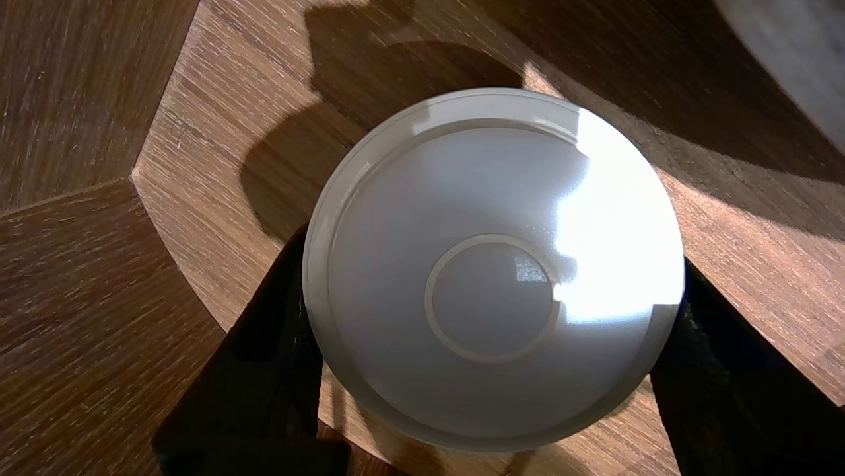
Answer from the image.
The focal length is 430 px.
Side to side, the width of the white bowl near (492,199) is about 6.8 cm.
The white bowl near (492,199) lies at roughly 7.2 cm from the camera.
